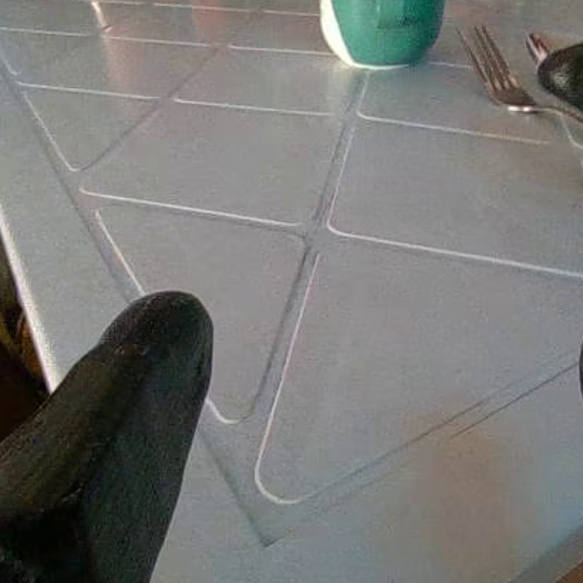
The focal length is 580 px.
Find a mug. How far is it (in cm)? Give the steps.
Position in the image: (383, 7)
Edge pixels: (320, 13), (442, 13)
Apparent size = 442 - 320 = 122 px
Actual size ≈ 7.3 cm
Depth = focal length * actual size / apparent size = 580 * 7.3 / 122 = 34.7 cm
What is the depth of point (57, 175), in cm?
24.6
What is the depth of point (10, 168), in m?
0.25
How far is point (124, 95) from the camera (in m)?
0.32
